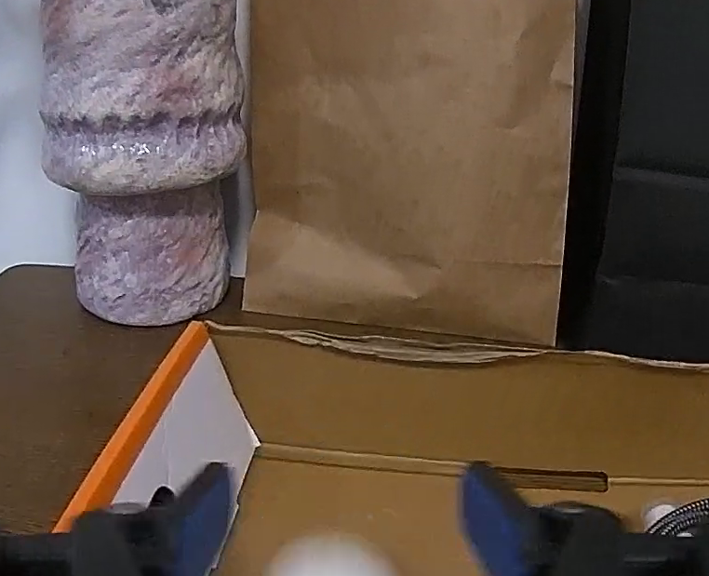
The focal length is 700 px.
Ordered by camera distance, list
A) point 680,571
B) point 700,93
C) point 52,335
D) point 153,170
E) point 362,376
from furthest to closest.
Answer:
point 52,335, point 153,170, point 700,93, point 362,376, point 680,571

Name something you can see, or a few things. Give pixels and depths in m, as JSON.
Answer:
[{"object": "open cardboard box", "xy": [540, 402], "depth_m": 0.294}]

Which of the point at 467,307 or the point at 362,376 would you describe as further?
the point at 467,307

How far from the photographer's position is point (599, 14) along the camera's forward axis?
37.7 centimetres

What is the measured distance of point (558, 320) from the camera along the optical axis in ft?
1.445

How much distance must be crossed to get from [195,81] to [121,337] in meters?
0.165

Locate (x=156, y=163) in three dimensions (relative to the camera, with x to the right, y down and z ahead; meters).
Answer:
(-0.112, -0.071, 0.380)

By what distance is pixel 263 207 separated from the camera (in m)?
0.460

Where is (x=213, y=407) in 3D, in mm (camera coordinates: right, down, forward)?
(-59, 49, 282)

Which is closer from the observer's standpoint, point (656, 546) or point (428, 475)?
point (656, 546)

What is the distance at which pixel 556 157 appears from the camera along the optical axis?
403 millimetres

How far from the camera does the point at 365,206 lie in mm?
431

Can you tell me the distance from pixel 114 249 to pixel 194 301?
2.48 inches

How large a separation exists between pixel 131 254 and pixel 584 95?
302 millimetres

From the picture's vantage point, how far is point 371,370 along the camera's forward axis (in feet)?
0.969

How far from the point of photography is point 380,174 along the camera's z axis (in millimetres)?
421

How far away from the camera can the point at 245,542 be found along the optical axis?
266 mm

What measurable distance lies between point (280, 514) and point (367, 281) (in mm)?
189
